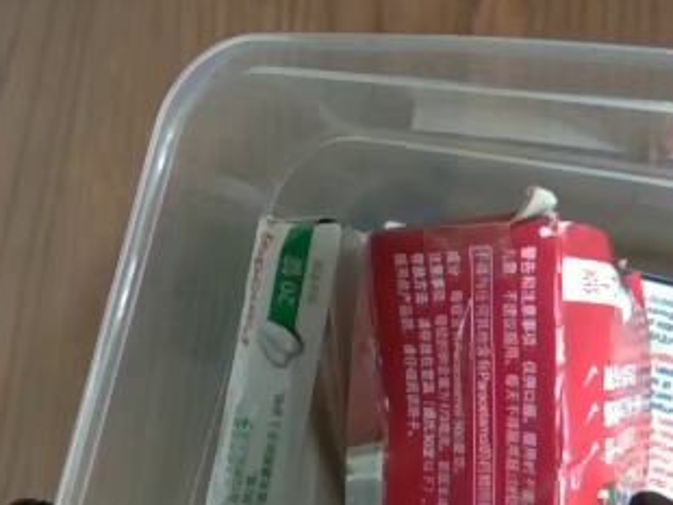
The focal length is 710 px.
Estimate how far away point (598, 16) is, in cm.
19.5
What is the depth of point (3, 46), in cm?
34.2
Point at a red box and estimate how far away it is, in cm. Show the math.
Pixel: (509, 321)
Edge pixels: (384, 441), (610, 442)
Size in pixels = sqrt((610 - 384)**2 + (442 - 441)**2) = 226 px
Actual size ~ 3.2 cm
Distance from the camera = focal length * actual size / size in pixels = 710 * 3.2 / 226 = 10.1 cm
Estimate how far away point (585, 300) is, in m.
0.098
